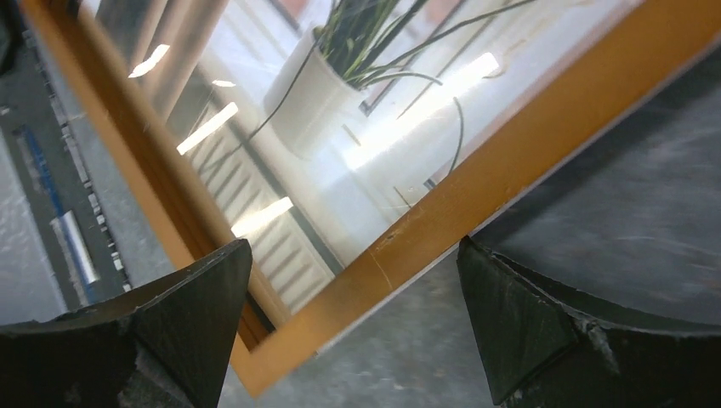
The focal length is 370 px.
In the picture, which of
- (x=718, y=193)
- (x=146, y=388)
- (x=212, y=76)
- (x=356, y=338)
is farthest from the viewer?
(x=212, y=76)

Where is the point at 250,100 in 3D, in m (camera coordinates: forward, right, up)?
(0.192, -0.057, 0.055)

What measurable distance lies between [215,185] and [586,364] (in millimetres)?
197

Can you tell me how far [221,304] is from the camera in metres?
0.117

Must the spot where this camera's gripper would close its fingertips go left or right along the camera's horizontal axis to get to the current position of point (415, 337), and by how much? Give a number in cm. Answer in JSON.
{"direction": "right", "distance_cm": 2.7}

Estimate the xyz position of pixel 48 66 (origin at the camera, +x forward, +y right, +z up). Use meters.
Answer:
(0.311, -0.265, 0.119)

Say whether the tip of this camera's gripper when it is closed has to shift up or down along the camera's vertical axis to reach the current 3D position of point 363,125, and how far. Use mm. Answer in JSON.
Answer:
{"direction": "up", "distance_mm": 52}

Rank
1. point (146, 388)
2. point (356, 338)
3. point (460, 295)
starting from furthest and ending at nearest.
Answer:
point (356, 338) → point (460, 295) → point (146, 388)

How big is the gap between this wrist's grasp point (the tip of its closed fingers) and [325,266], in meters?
0.036

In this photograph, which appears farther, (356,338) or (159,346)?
(356,338)

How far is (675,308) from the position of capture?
0.377 feet

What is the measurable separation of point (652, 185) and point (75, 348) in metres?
0.150

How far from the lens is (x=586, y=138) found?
0.111m

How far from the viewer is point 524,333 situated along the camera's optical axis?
3.61 inches

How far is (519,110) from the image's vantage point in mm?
127

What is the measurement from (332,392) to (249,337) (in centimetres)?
5.3

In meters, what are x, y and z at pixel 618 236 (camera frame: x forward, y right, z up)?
(0.120, 0.085, -0.010)

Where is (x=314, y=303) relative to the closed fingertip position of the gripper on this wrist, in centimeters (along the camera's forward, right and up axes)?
(1.8, -1.9, -2.8)

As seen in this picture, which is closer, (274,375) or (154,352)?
(154,352)

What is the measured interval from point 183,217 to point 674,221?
229mm

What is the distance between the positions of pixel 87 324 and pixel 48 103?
35.7cm

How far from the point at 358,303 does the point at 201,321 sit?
7.1 centimetres

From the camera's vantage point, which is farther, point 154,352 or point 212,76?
point 212,76

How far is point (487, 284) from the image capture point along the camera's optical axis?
11.7 centimetres

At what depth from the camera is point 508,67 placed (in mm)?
126

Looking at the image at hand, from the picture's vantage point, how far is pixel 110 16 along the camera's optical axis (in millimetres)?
247

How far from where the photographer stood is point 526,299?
90mm
